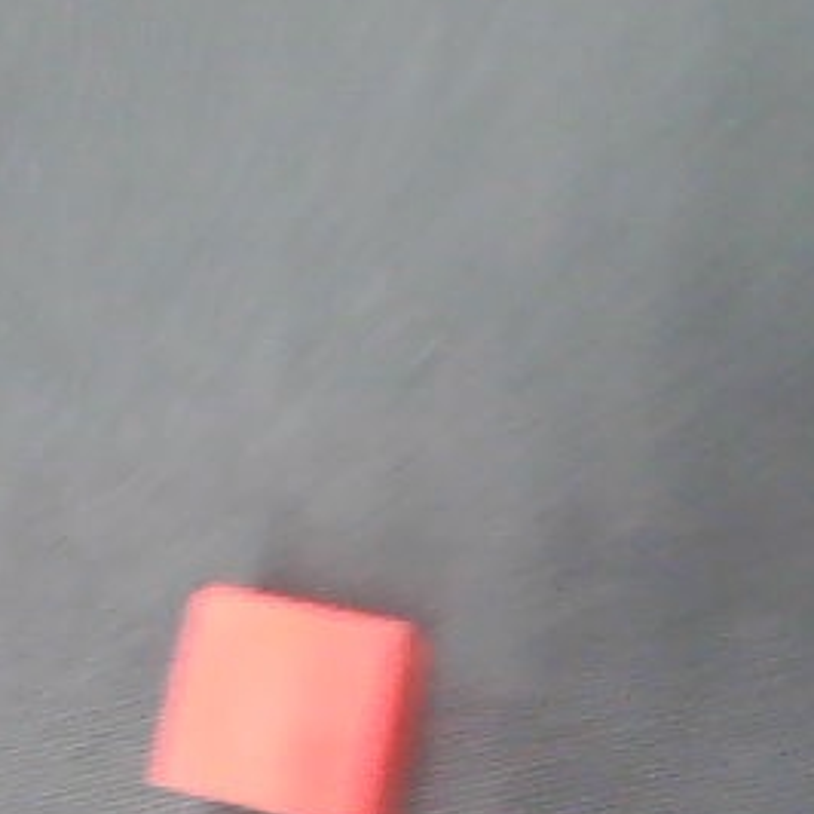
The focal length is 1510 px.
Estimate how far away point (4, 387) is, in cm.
29.9
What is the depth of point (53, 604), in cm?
28.9
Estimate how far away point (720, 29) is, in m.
0.289
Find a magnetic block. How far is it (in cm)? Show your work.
Pixel: (292, 693)
Edge pixels: (269, 813), (312, 604)
Apparent size = sqrt((312 - 269)^2 + (813 - 604)^2) = 213 px
Real size ≈ 3.4 cm
Distance = focal length * real size / apparent size = 1510 * 3.4 / 213 = 24.1 cm
